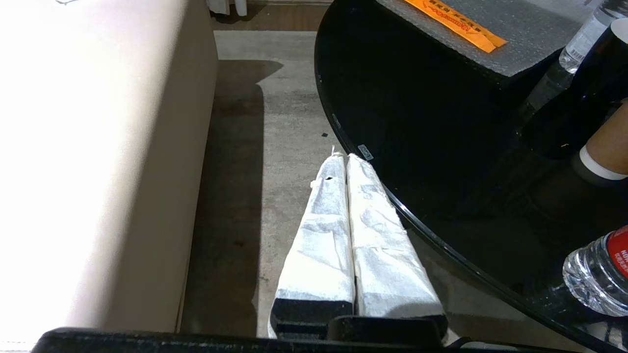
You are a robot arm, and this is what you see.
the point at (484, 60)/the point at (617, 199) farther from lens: The point at (484, 60)
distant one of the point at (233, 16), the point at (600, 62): The point at (233, 16)
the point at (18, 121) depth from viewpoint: 0.396 m
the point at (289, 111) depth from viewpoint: 1.047 m
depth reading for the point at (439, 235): 0.337 m
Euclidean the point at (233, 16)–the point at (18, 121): 1.154 m
